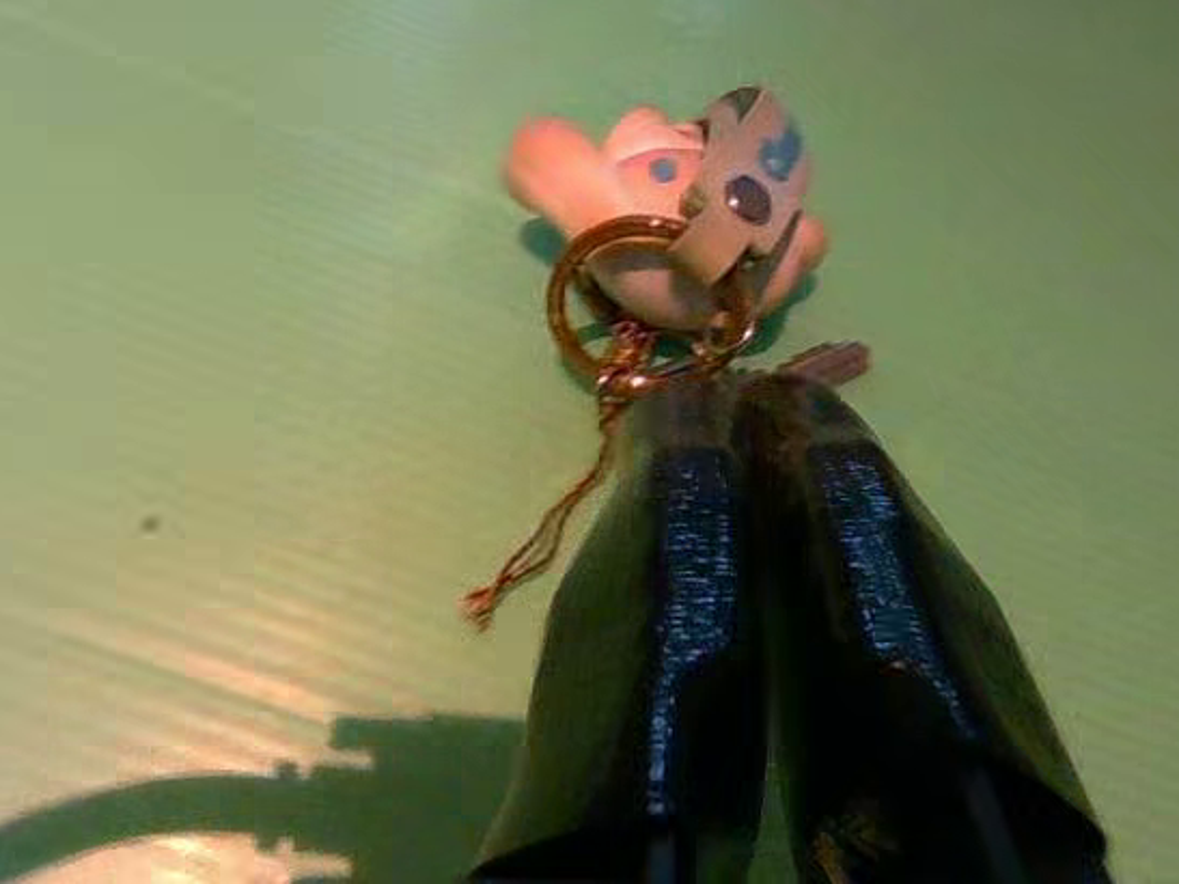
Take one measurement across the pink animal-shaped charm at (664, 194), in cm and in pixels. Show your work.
Actual size ≈ 3.4 cm
Opposite edges: (651, 106), (686, 332)
Apparent size = √((686 - 651)² + (332 - 106)²) = 229 px
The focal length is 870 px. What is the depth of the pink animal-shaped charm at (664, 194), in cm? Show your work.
Depth = focal length × actual size / apparent size = 870 × 3.4 / 229 = 12.9 cm
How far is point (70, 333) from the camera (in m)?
0.115
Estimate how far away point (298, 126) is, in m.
0.142
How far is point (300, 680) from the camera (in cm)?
10.0
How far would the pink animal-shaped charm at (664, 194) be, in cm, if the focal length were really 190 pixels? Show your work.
Depth = focal length × actual size / apparent size = 190 × 3.4 / 229 = 2.8 cm
